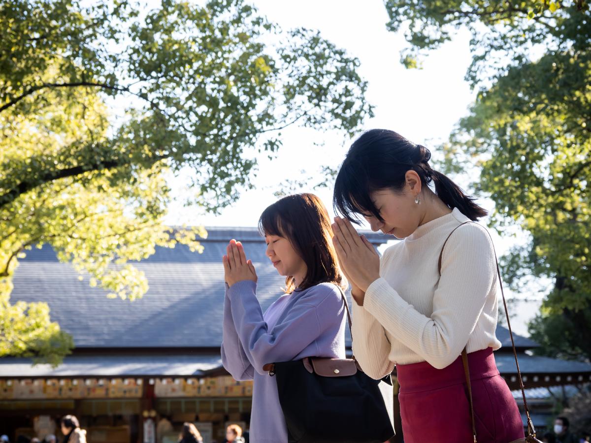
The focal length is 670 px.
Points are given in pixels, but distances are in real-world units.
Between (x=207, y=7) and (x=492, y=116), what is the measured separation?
979 cm

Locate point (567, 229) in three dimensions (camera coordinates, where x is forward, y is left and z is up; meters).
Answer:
(10.07, -4.06, -0.12)

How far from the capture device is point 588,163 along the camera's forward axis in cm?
888

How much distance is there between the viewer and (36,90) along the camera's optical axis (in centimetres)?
725

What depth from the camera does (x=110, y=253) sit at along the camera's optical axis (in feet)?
32.7

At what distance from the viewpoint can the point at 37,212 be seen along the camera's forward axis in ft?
29.3

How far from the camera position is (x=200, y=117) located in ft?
22.3

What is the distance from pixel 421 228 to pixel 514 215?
7981mm

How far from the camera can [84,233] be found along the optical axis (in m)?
9.52

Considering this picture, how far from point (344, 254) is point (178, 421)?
40.2 feet

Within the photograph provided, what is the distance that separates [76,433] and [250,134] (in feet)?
12.8

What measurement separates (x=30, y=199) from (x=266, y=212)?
7714mm

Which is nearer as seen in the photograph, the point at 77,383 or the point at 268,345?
the point at 268,345

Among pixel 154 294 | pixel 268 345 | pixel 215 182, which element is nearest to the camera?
pixel 268 345

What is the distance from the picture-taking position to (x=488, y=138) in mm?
19719

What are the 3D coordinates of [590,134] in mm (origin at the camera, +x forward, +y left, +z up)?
(8484, -3722, 1102)

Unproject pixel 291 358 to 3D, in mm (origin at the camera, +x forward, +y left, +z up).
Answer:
(1978, 12, -402)

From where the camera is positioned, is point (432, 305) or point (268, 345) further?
point (268, 345)

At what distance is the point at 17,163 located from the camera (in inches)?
298

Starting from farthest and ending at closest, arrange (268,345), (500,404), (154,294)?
(154,294), (268,345), (500,404)

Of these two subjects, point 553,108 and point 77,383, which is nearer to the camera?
point 553,108

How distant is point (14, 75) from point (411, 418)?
249 inches

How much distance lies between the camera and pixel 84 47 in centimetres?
691
